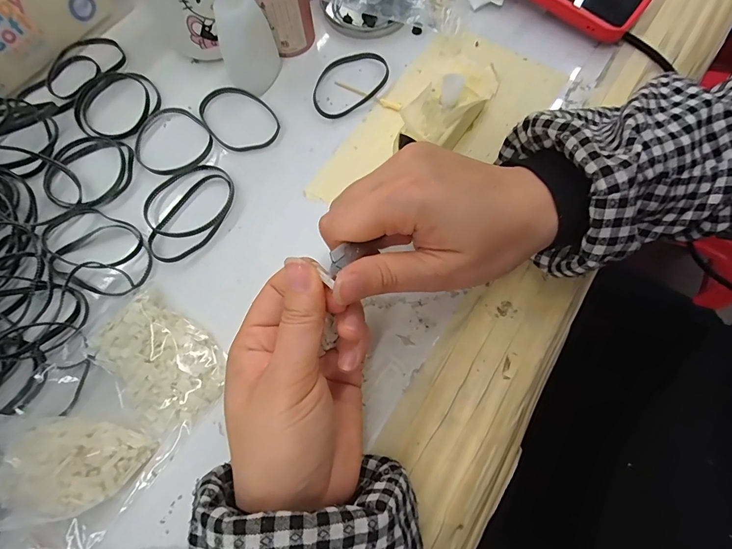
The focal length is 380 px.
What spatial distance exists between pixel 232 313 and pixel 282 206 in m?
0.084

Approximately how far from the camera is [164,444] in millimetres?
229

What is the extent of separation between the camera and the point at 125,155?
288 millimetres

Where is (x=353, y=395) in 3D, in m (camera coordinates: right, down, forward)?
(-0.006, 0.064, 0.203)

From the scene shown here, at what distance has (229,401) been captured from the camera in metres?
0.177

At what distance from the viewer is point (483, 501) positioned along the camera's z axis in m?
0.217

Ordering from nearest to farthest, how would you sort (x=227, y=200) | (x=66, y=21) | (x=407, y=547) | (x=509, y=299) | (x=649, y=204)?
(x=407, y=547), (x=649, y=204), (x=509, y=299), (x=227, y=200), (x=66, y=21)

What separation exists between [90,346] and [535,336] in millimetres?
277

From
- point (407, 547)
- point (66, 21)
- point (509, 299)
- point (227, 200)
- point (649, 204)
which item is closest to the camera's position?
point (407, 547)

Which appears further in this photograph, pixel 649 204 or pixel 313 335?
pixel 649 204

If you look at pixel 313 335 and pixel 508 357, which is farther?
pixel 508 357

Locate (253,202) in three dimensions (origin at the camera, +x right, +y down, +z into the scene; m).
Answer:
(-0.081, -0.052, 0.278)

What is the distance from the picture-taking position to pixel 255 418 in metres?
0.160

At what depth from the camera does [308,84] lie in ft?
1.018

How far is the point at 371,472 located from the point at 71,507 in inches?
6.16

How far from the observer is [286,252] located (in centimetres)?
26.6

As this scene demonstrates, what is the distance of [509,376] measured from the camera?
23.4cm

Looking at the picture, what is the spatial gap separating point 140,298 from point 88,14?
25.9cm

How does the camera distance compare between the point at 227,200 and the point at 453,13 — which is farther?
the point at 453,13

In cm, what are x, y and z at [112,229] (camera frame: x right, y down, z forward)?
(-17.8, -3.2, 27.0)

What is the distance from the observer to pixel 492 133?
0.959 feet

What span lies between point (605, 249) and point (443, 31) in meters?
0.229

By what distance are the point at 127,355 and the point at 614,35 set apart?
424 millimetres
